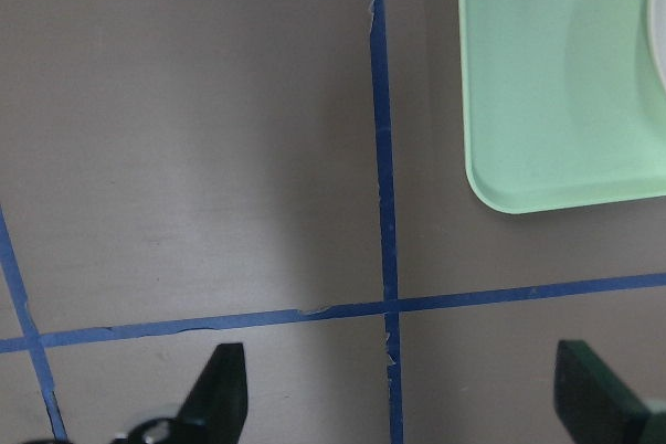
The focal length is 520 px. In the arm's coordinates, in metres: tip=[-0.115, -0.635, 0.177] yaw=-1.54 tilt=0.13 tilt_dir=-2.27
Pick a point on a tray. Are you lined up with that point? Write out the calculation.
Tray: at (572, 125)
Going straight down, the gripper lands at: (358, 207)
Error right in the image ~ 0.137 m
Error up in the image ~ 0.049 m
Image right, in the arm's axes = (cos(yaw), sin(yaw)) = (cos(-1.54), sin(-1.54)) = (0.031, -1.000)
Image up, in the arm's axes = (-sin(yaw), cos(yaw)) = (1.000, 0.031)
Move = error right * image right + error up * image up = 0.137 * (0.031, -1.000) + 0.049 * (1.000, 0.031) = (0.053, -0.135) m
New position = tip + move = (-0.115, -0.635) + (0.053, -0.135) = (-0.062, -0.770) m
Length of the move = sqrt(0.053**2 + (-0.135)**2) = 0.145 m
Lined up (within 0.02 m)? 0.145 >= 0.02, so no
